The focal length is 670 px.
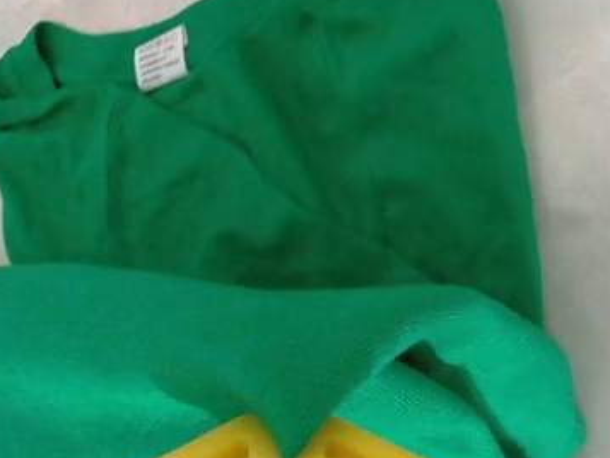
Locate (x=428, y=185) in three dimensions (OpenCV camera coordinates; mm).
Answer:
(40, -15, 222)

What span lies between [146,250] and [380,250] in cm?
11.4

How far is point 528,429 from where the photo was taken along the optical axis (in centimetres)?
19.6

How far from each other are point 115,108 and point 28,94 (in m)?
0.060

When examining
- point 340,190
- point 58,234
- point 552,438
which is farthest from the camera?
point 58,234

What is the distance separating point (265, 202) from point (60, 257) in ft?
0.424

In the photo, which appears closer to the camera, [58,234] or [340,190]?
[340,190]

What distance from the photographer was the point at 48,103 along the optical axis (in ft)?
1.023

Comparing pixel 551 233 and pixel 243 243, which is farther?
pixel 243 243

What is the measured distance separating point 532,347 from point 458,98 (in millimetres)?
81

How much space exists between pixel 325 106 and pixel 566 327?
0.107 meters

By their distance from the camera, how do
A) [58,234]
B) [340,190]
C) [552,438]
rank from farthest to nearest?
[58,234] > [340,190] > [552,438]

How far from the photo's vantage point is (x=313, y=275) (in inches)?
9.57

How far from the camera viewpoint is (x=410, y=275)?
0.736ft

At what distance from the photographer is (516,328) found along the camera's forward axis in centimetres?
17.2

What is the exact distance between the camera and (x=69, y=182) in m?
0.316

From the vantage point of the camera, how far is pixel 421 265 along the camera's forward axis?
22.5cm

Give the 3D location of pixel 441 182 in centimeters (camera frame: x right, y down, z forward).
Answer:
(4.4, -1.5, 21.9)

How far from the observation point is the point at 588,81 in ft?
0.654

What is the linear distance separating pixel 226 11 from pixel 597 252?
0.164m

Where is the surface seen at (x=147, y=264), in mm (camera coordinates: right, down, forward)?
(-69, 15, 293)

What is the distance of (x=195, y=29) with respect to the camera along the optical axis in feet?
0.905

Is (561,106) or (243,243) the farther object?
(243,243)
